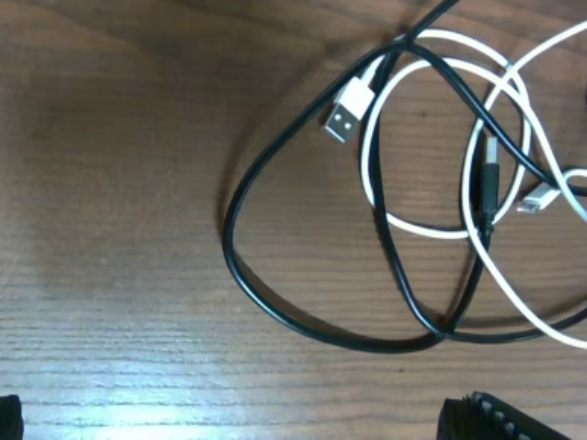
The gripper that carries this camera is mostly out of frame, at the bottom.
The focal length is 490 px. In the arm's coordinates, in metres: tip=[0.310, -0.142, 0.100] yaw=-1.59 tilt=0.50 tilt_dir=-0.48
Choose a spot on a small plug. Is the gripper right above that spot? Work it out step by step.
Small plug: at (354, 99)
Where the gripper would land: (165, 327)
Error right in the picture ≈ 0.079 m
Error up in the picture ≈ 0.099 m
Picture right, in the arm's axes = (cos(yaw), sin(yaw)) = (cos(-1.59), sin(-1.59)) = (-0.019, -1.000)
Picture up, in the arm's axes = (-sin(yaw), cos(yaw)) = (1.000, -0.019)
Move = error right * picture right + error up * picture up = 0.079 * (-0.019, -1.000) + 0.099 * (1.000, -0.019) = (0.097, -0.081) m
Target = tip + move = (0.310, -0.142) + (0.097, -0.081) = (0.407, -0.223) m
Length of the move = sqrt(0.097^2 + (-0.081)^2) = 0.126 m
Lined up (within 0.02 m)? 0.126 >= 0.02, so no
